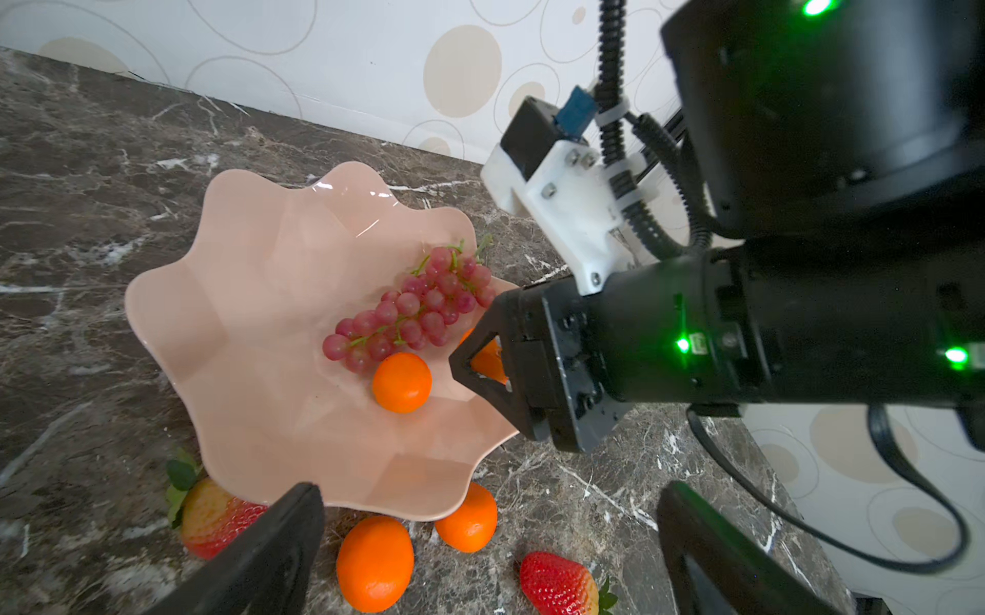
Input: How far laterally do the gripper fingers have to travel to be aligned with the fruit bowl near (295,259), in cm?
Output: Left 14.5 cm
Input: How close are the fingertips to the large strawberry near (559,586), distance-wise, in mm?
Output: 199 mm
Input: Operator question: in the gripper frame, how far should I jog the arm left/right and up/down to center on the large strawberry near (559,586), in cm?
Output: Right 5.1 cm and down 18.0 cm
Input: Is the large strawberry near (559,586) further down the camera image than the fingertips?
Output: Yes
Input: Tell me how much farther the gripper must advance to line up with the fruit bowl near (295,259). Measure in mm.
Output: 193 mm
